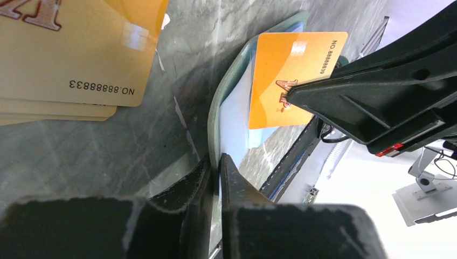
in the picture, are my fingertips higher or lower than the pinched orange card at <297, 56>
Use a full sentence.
In the picture, the fingertips appear lower than the pinched orange card at <297, 56>.

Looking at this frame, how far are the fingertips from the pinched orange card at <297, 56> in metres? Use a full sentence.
Measured from the fingertips, the pinched orange card at <297, 56> is 0.082 metres away.

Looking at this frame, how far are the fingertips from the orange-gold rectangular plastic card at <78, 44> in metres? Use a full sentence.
Measured from the fingertips, the orange-gold rectangular plastic card at <78, 44> is 0.097 metres away.

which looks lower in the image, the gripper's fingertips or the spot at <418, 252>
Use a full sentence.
The spot at <418, 252> is lower in the image.

